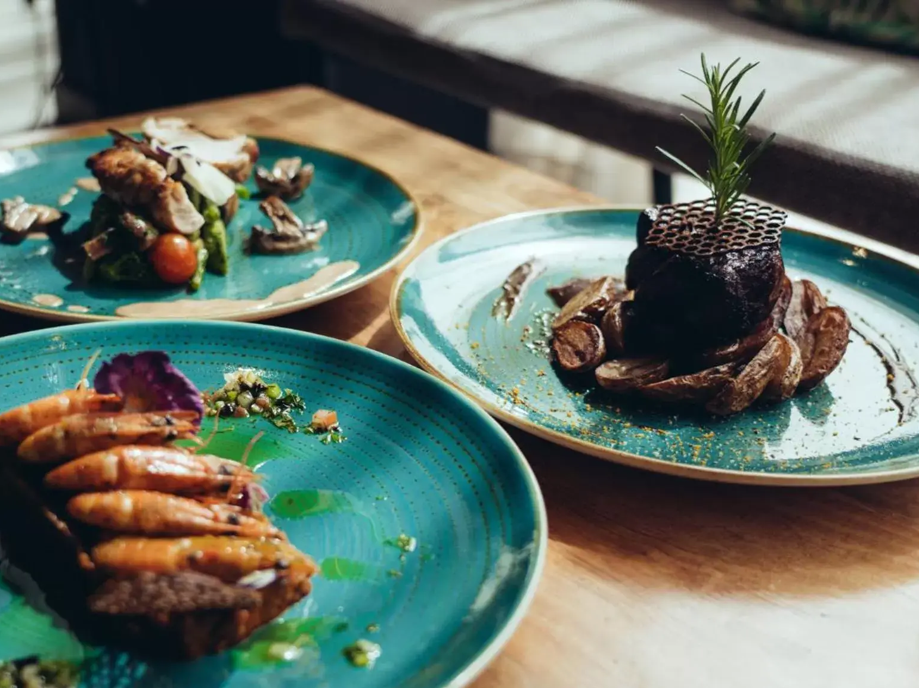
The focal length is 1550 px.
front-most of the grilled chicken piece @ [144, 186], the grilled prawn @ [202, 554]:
the grilled prawn
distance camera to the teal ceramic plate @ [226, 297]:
30.8 inches
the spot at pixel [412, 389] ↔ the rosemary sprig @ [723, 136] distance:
7.0 inches
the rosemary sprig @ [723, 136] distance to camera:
26.8 inches
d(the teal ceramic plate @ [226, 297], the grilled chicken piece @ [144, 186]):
3.0 inches
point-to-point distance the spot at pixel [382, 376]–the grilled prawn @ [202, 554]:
5.8 inches
